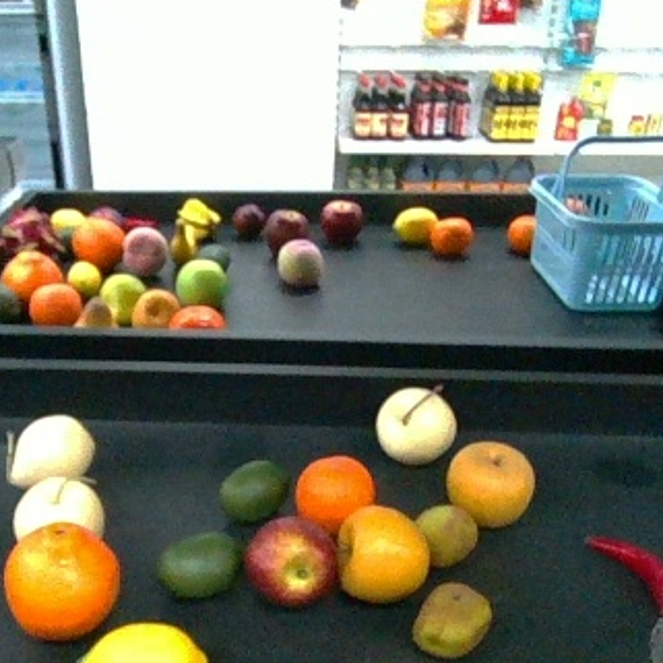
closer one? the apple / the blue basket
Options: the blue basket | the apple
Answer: the apple
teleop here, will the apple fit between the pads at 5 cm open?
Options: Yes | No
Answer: No
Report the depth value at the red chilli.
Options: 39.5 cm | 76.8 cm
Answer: 76.8 cm
